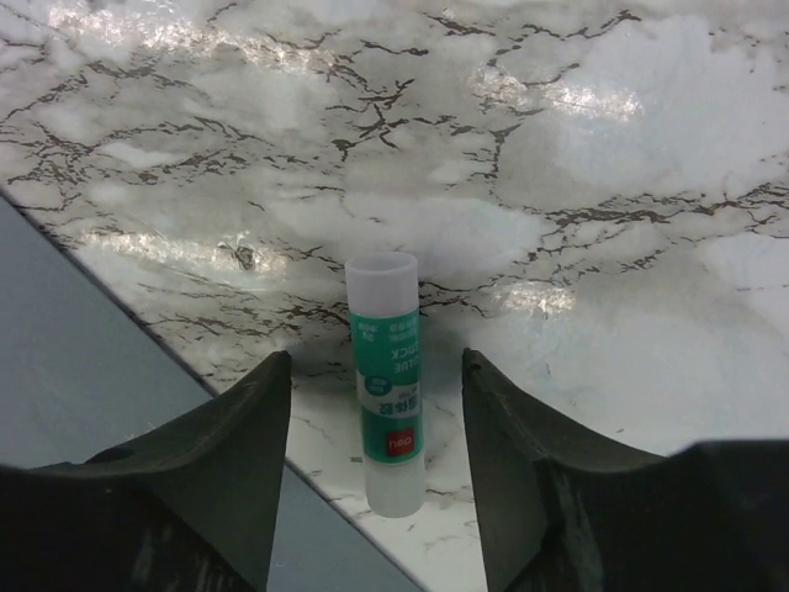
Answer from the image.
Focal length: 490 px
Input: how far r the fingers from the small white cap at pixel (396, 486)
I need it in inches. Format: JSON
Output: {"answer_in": 1.6}
